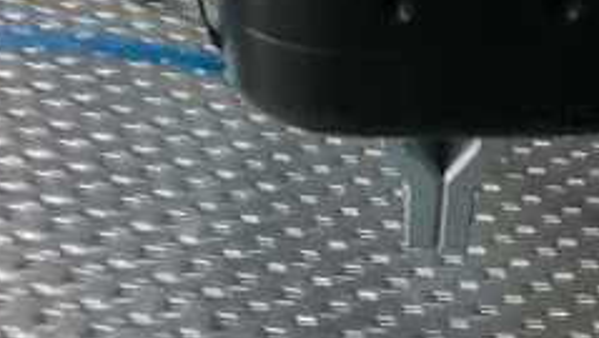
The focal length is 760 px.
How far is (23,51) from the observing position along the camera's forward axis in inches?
15.64

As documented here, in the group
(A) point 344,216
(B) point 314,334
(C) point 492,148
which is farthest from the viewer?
(C) point 492,148

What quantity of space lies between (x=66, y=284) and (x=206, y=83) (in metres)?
0.13

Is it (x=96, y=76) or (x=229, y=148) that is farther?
(x=96, y=76)

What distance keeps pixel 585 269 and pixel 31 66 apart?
11.08 inches

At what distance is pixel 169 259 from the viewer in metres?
0.32

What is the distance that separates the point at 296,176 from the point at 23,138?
124mm

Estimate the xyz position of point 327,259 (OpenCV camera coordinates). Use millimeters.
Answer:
(12, 38, 324)

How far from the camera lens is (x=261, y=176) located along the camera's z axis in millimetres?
352

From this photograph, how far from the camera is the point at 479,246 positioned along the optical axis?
33.4 centimetres

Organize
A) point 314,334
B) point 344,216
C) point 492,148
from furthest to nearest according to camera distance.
point 492,148 → point 344,216 → point 314,334

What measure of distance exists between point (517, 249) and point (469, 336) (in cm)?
5.3

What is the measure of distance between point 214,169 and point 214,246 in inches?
1.70

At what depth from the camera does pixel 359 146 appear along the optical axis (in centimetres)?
37.0

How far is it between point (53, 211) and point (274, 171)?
0.311ft

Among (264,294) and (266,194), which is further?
(266,194)

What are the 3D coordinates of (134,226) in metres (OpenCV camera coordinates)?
(-0.069, 0.024, 0.329)

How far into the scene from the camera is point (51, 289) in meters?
0.31

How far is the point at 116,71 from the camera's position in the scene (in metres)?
0.39

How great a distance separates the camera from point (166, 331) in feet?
0.98

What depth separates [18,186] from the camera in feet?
1.12

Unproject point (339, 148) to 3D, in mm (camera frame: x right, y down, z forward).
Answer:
(19, -10, 368)

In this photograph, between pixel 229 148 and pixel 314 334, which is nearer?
pixel 314 334
